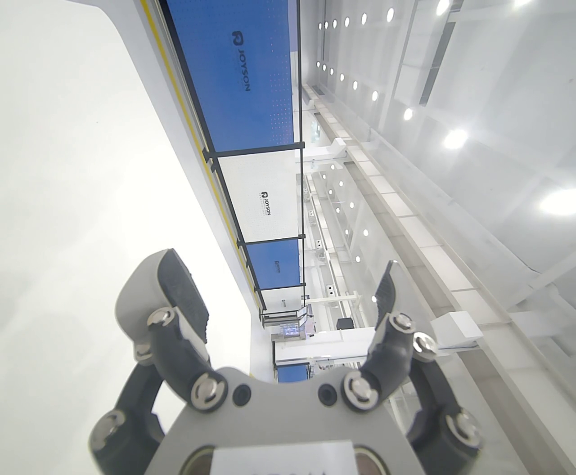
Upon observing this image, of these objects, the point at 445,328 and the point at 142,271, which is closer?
the point at 142,271

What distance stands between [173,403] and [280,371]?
145.44 inches

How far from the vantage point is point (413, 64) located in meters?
4.079

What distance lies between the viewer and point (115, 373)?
8.31 inches

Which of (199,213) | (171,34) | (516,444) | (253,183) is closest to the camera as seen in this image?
(199,213)

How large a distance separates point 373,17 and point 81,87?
742.1 centimetres

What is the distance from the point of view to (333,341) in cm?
344.9

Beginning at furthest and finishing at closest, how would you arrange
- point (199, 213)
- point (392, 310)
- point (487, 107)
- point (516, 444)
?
point (487, 107) > point (516, 444) > point (199, 213) > point (392, 310)

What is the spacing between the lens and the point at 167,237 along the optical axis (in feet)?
1.014

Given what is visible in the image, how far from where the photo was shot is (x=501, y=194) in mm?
3015

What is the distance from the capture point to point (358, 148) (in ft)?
17.970

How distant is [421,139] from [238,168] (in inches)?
167.32

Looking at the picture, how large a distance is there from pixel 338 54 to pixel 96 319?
8740mm

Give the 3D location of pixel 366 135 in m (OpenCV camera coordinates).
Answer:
(2.322, -2.950, 5.523)

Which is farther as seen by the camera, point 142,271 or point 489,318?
point 489,318

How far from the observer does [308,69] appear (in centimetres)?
703.8

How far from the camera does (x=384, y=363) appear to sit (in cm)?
6.8

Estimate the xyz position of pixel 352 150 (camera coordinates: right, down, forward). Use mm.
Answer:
(1886, -2473, 5404)

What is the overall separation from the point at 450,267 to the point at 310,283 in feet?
9.094

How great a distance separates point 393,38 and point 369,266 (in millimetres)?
5117

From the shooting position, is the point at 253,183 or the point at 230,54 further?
the point at 253,183

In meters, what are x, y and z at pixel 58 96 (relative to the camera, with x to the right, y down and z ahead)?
(-0.182, -0.119, 0.163)

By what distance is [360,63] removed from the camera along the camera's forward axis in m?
5.426
